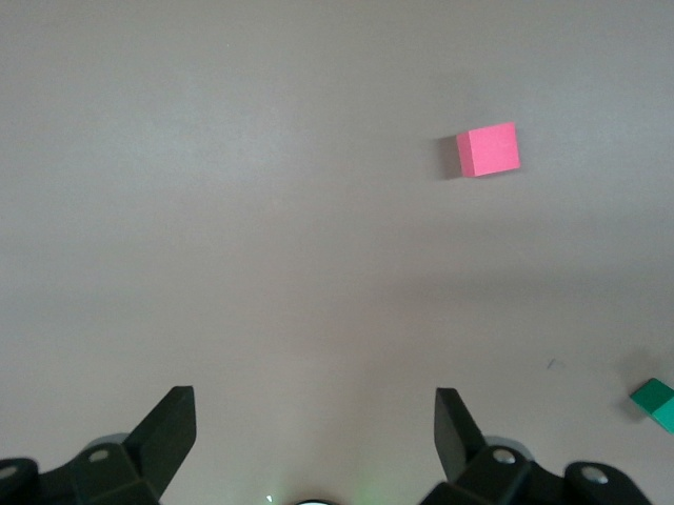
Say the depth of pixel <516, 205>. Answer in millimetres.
594mm
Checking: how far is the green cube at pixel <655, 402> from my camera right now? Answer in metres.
0.617m
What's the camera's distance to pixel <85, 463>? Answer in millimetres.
103mm
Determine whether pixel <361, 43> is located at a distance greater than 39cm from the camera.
yep
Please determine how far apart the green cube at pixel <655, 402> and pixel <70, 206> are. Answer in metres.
0.936m
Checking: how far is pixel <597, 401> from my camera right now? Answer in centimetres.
65.3cm
